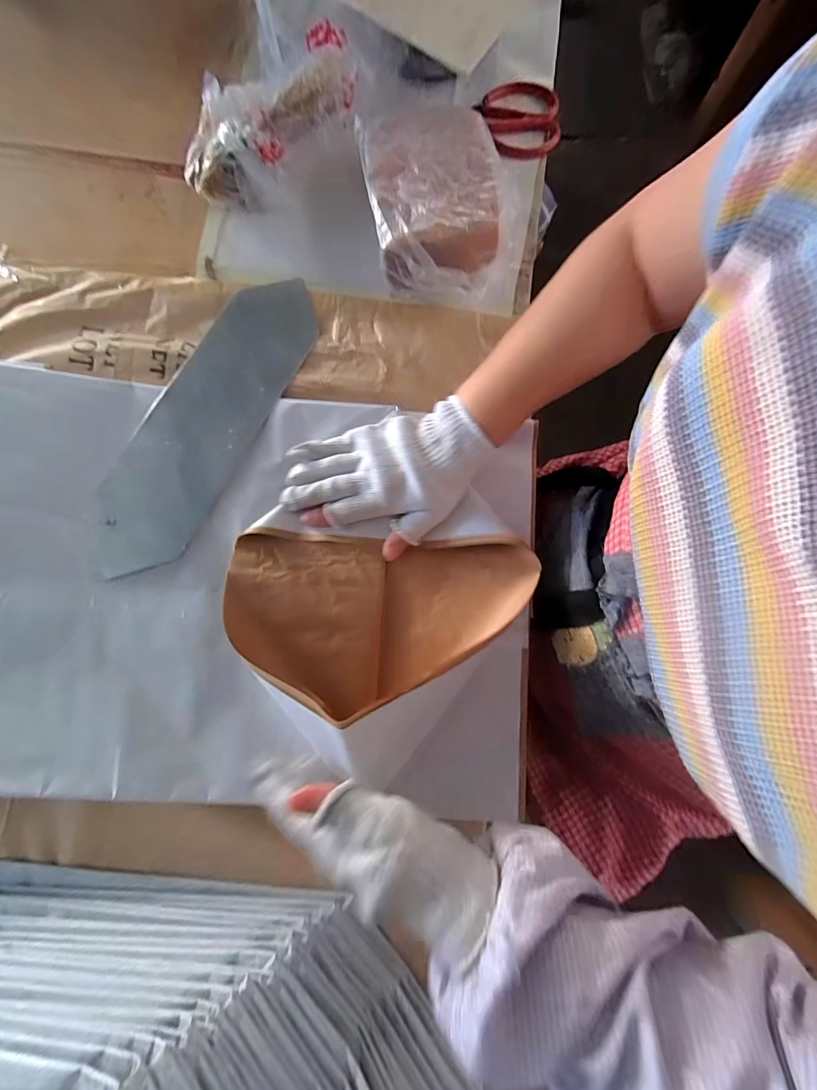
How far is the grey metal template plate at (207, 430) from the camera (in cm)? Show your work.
Opposite edges: (298, 279), (104, 576)
True size ≈ 34.2 cm
Size in the image = sqrt((298 - 104)^2 + (576 - 279)^2) = 355 px
Focal length ≈ 390 px
Distance = focal length * true size / size in the image = 390 * 34.2 / 355 = 37.6 cm
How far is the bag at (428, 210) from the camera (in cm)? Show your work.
Opposite edges: (428, 105), (428, 294)
True size ≈ 19.1 cm
Size in the image = 294 - 105 = 189 px
Distance = focal length * true size / size in the image = 390 * 19.1 / 189 = 39.4 cm
